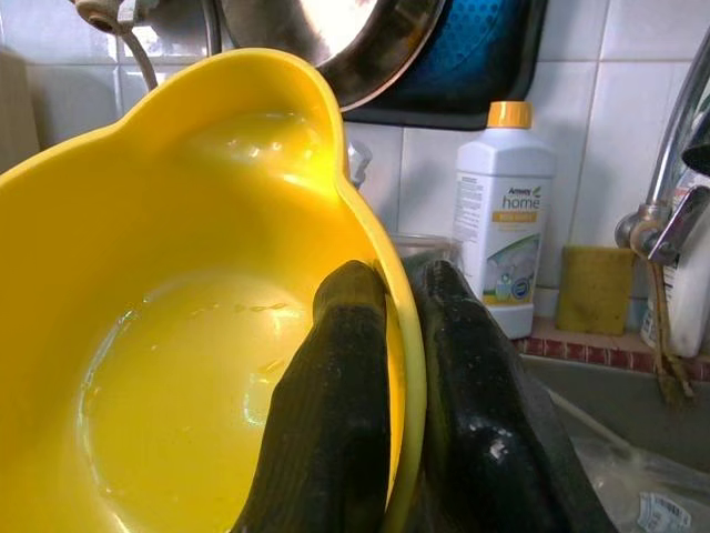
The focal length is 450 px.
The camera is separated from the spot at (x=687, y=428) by 16 inches.
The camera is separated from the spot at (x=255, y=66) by 5 inches.
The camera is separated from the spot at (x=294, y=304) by 5 inches.
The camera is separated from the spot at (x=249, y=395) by 5 inches.
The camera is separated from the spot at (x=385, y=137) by 20 inches.
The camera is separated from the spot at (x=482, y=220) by 16 inches.
